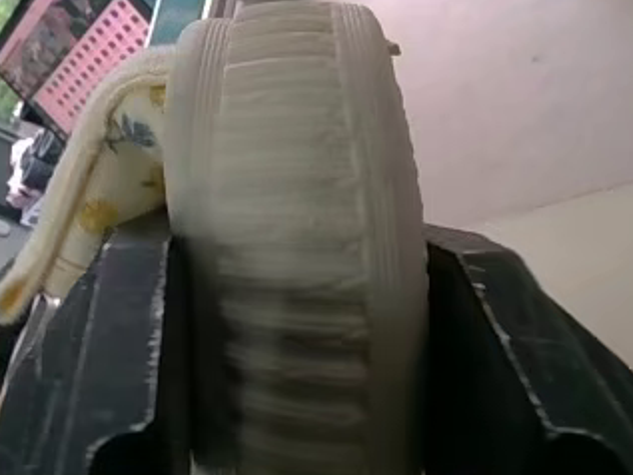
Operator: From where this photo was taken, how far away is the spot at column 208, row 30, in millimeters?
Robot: 89 mm
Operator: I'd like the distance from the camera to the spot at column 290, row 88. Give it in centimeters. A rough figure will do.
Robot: 8 cm
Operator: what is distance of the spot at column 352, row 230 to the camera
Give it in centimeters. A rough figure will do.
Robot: 8 cm
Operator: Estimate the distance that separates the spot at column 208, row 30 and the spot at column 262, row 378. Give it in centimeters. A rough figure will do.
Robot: 4 cm
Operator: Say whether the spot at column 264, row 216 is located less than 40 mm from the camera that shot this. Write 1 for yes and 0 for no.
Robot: 0
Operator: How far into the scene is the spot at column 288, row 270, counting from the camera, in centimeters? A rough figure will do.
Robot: 8 cm
